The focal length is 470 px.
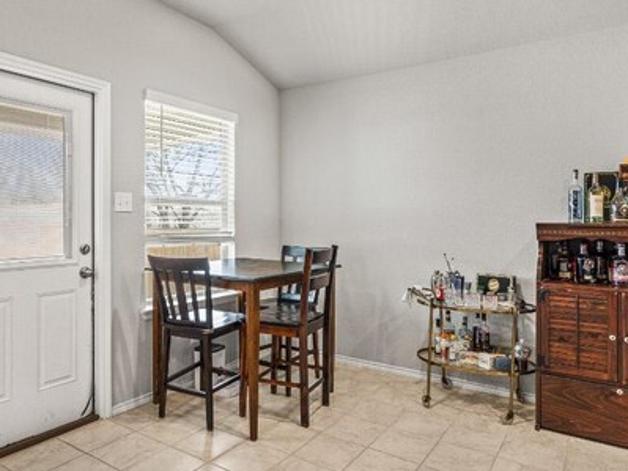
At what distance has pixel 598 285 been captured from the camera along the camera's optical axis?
2.70m

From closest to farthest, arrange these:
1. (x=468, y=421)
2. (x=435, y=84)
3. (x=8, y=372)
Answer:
(x=8, y=372) → (x=468, y=421) → (x=435, y=84)

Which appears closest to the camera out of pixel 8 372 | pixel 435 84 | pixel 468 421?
pixel 8 372

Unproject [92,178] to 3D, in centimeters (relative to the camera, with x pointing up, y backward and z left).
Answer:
(35, -282, 137)

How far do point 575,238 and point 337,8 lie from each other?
2.13 metres

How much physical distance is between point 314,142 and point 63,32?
7.15ft

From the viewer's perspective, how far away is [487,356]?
10.1 ft

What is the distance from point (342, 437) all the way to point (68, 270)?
1870 millimetres

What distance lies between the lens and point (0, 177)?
2.41 m

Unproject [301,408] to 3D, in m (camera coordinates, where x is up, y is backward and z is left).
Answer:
(-1.03, -2.82, 0.08)

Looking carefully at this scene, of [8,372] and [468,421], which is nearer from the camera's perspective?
[8,372]

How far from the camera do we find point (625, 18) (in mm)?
2896

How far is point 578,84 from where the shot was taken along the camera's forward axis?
3.09 meters

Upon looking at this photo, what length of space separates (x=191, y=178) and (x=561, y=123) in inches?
103

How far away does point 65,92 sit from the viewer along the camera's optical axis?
2.66m

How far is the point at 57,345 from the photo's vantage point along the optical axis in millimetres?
2695

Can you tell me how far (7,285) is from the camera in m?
2.45

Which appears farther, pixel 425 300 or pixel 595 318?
pixel 425 300

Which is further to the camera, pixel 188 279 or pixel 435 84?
pixel 435 84

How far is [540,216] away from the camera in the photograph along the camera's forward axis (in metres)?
3.21

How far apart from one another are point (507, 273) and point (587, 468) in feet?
4.26

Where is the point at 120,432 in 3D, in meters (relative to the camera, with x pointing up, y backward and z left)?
(-1.14, -2.72, 1.13)

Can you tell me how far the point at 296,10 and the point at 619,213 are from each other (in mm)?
2445
